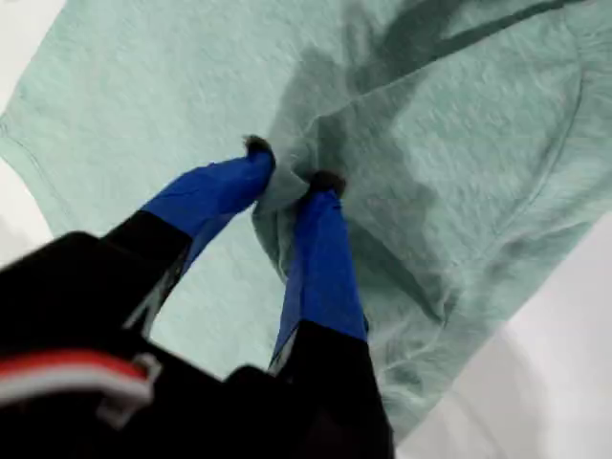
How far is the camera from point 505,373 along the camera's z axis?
22.1 centimetres

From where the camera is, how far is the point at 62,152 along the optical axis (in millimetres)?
303

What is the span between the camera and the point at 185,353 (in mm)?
310

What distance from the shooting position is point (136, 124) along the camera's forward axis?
26.9 centimetres

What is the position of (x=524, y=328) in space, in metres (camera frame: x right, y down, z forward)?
(0.098, 0.044, 0.209)

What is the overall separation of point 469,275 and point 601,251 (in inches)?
2.01

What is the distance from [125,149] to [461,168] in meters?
0.195

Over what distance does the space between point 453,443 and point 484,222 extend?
5.30 inches

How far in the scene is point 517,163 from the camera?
0.166m

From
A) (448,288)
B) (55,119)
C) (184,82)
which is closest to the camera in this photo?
(448,288)

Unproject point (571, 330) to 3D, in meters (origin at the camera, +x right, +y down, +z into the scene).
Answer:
(0.114, 0.043, 0.201)

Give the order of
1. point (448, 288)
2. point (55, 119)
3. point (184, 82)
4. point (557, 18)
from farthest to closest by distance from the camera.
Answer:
point (55, 119) > point (184, 82) > point (448, 288) > point (557, 18)

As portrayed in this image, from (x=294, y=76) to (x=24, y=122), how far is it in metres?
0.205

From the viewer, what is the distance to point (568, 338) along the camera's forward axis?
0.665 feet

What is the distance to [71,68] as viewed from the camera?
277 mm

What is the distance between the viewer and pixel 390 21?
18.2 cm

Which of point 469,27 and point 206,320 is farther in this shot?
point 206,320

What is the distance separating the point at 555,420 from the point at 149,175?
9.68 inches

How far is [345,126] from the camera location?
0.608 ft

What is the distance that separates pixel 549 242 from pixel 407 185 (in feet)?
0.180

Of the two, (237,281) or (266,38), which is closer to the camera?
(266,38)

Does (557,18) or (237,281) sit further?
(237,281)

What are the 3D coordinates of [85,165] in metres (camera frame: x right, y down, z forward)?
(-0.137, -0.040, 0.298)
